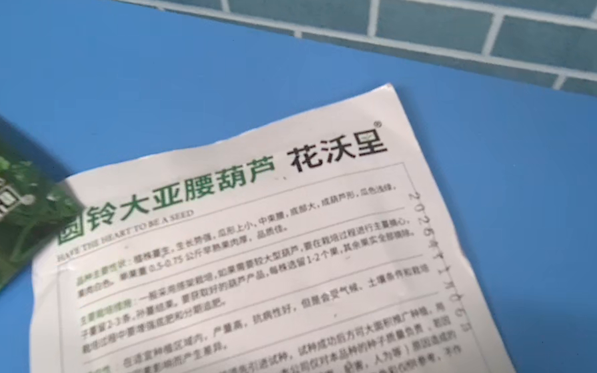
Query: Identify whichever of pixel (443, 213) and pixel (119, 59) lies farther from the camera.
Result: pixel (119, 59)
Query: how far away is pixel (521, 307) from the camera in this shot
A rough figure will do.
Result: approx. 118mm
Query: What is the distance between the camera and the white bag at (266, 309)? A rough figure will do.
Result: approx. 119mm
